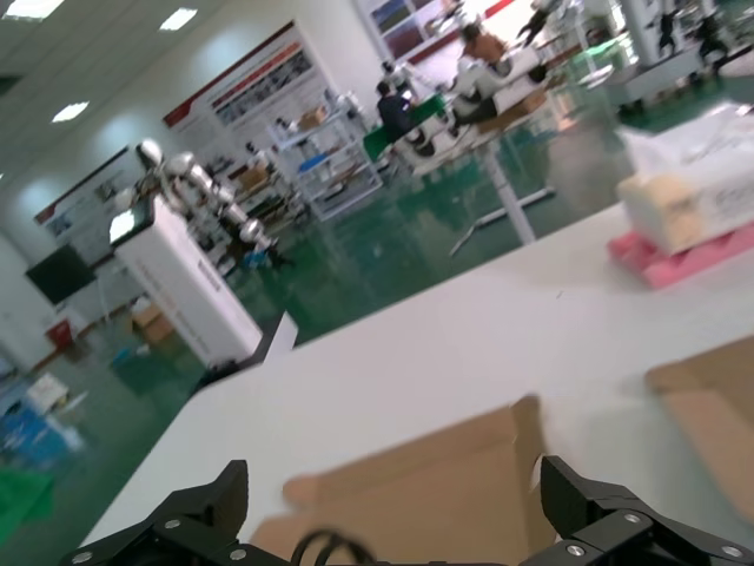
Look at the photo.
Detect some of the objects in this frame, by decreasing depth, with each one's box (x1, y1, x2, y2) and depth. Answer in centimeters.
1. brown cardboard box: [238, 166, 269, 196], 740.4 cm
2. brown cardboard box: [298, 106, 328, 132], 694.3 cm
3. brown cardboard box: [131, 304, 174, 345], 544.0 cm
4. brown cardboard box: [477, 88, 547, 134], 176.5 cm
5. green cloth: [0, 468, 53, 545], 157.5 cm
6. pink tray: [608, 224, 754, 289], 50.5 cm
7. tissue pack: [617, 147, 754, 255], 47.0 cm
8. brown cardboard box: [252, 397, 555, 564], 40.6 cm
9. brown cardboard box: [647, 338, 754, 524], 35.1 cm

